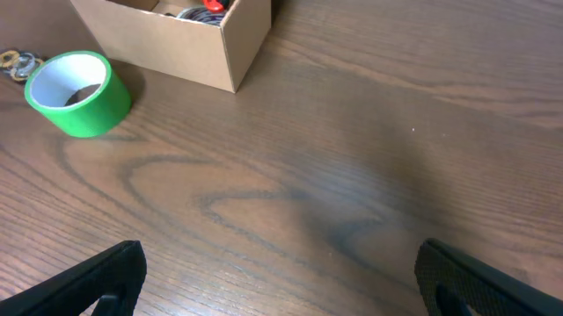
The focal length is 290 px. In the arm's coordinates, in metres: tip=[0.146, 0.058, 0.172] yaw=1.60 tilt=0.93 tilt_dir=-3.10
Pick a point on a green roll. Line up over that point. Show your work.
Green roll: pixel (76, 70)
Going straight down, the gripper lands at: (280, 294)
Error right in the picture: about -0.247 m
Error up in the picture: about 0.236 m
Picture right, in the arm's axes = (cos(yaw), sin(yaw)) = (cos(1.60), sin(1.60)) = (-0.029, 1.000)
Picture up, in the arm's axes = (-sin(yaw), cos(yaw)) = (-1.000, -0.029)
Move = error right * picture right + error up * picture up = -0.247 * (-0.029, 1.000) + 0.236 * (-1.000, -0.029) = (-0.229, -0.254) m
Goal = tip + move = (0.146, 0.058) + (-0.229, -0.254) = (-0.083, -0.196) m
Distance to move = sqrt((-0.229)^2 + (-0.254)^2) = 0.342 m
Lined up before moving (within 0.02 m)? 0.342 >= 0.02, so no
